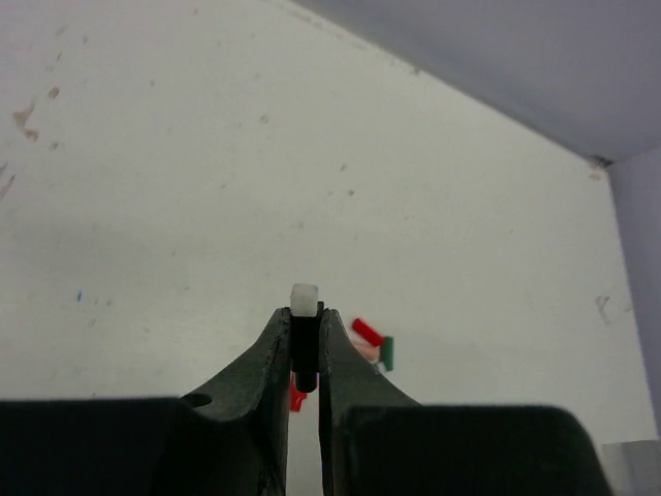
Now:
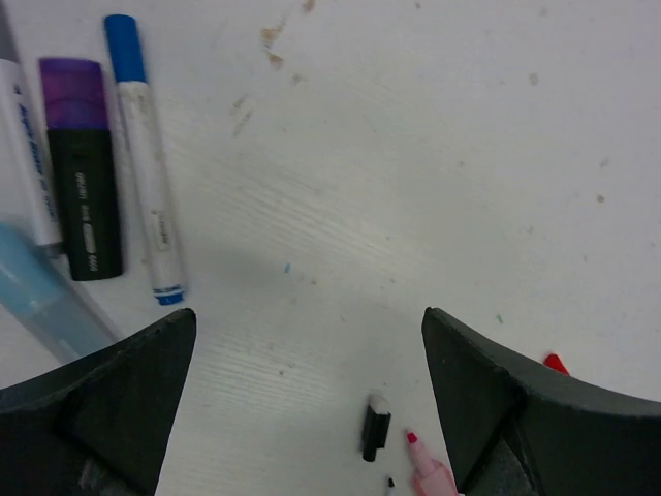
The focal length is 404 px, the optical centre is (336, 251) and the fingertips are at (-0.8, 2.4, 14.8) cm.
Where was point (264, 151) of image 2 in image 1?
[35, 204]
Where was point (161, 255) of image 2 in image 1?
out of view
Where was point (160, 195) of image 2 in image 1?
out of view
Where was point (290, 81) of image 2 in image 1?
[48, 148]
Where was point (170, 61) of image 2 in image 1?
out of view
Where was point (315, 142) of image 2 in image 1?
[83, 190]
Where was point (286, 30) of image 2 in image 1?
[35, 112]
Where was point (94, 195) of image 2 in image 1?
out of view
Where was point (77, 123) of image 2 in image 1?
out of view
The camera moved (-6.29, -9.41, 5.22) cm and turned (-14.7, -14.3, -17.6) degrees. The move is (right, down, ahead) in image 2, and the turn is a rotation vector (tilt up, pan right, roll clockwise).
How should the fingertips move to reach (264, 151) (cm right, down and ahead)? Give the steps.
Match in image 1: (35, 204)
Lens distortion: small
With the camera's turn undone = (35, 204) rotated by (14.7, 14.3, 17.6) degrees = (191, 36)
Disparity in y = 36 - 151 = -115 px
Pixels from centre = 36 - 251 = -215 px
Depth = (focal length · move down - pixels from centre · move ahead) / disparity = (404 · (-9.41) - (-215) · 5.22) / (-115) = (-3801.64 - (-1122.3)) / (-115) = -2679.34 / (-115) = 23.3 cm
Right of the camera = (x - centre x) · depth / focal length = (264 - 336) · 23.3 / 404 = -4.2 cm
Down from the camera = (y - centre y) · depth / focal length = (151 - 251) · 23.3 / 404 = -5.8 cm
From the fingertips = (right, down, depth) - fingertips = (-4.2, -5.8, 23.3) - (-0.8, 2.4, 14.8) = (-3.4, -8.2, 8.5) cm
Between the fingers? no
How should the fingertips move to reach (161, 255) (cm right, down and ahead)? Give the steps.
Match in image 1: out of view, so can't triangulate
Depth ≈ 20.9 cm
Right of the camera = (x - centre x) · depth / focal length = (161 - 336) · 20.9 / 404 = -9.1 cm
Down from the camera = (y - centre y) · depth / focal length = (255 - 251) · 20.9 / 404 = 0.2 cm
From the fingertips = (right, down, depth) - fingertips = (-9.1, 0.2, 20.9) - (-0.8, 2.4, 14.8) = (-8.3, -2.2, 6.1) cm
Between the fingers? no
